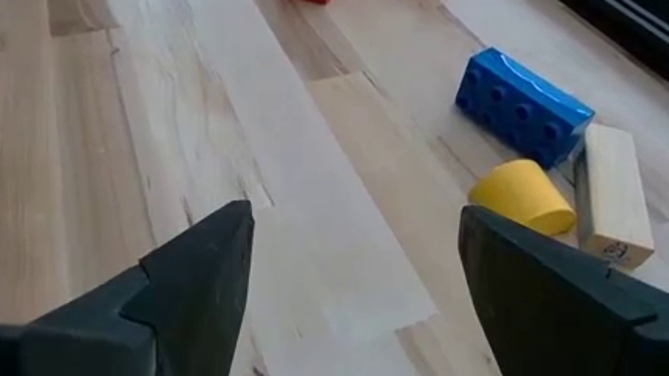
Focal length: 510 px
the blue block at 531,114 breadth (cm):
4
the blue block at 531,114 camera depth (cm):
25
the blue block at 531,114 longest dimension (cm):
7
